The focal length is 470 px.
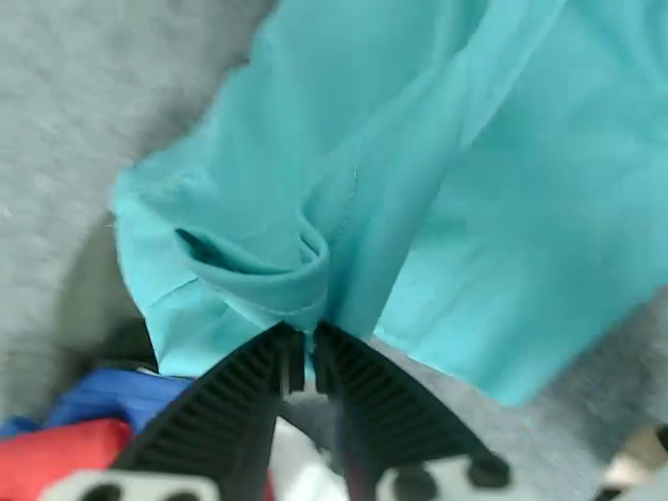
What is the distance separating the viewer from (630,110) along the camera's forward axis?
0.617ft

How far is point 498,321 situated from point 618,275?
0.05m

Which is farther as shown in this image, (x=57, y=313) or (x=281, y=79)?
(x=57, y=313)

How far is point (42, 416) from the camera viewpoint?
0.30 metres

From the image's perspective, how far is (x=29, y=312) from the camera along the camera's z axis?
279mm

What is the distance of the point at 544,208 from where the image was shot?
20.2 cm

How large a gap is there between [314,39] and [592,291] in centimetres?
15.8

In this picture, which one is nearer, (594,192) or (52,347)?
(594,192)

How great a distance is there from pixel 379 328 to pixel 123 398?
12.8 centimetres

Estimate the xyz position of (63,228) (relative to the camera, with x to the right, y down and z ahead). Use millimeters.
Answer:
(-148, -13, 262)

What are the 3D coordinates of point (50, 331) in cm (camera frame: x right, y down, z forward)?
(-16.6, 4.7, 27.9)

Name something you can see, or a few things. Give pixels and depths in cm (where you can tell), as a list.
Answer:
- blue shirt (116,395): 22.3 cm
- teal shirt (438,188)

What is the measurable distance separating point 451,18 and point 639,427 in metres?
0.22

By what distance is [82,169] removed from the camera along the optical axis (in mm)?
251

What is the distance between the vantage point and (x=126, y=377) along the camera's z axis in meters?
0.22

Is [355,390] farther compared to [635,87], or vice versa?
[635,87]

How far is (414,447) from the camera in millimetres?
85

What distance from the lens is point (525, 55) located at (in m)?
0.19
